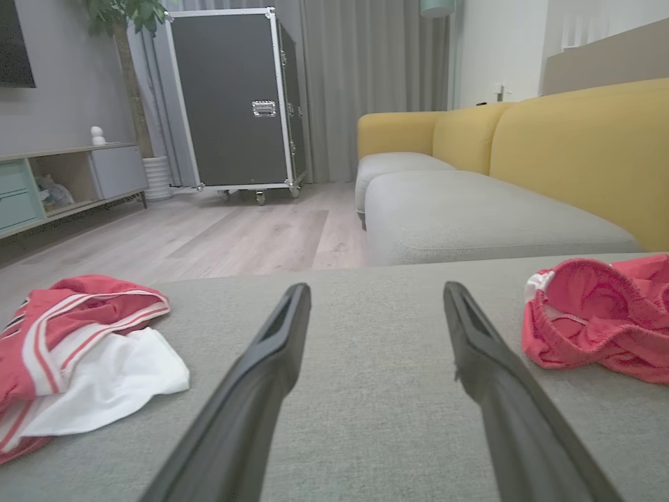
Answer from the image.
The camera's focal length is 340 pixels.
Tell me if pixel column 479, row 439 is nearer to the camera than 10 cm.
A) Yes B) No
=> B
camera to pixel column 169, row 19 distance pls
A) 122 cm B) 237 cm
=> B
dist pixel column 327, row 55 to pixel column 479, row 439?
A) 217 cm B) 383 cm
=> B
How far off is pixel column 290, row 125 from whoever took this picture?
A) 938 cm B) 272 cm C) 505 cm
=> B
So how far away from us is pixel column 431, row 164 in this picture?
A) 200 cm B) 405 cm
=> A
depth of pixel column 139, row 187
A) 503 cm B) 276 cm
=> B
